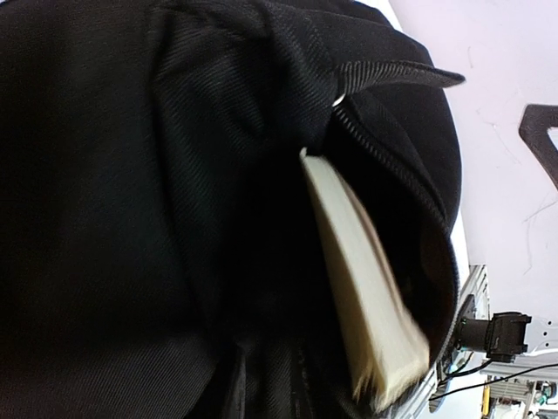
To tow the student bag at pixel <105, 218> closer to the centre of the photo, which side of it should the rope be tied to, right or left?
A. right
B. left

A

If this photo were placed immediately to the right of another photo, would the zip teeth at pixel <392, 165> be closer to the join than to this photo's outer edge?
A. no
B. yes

A

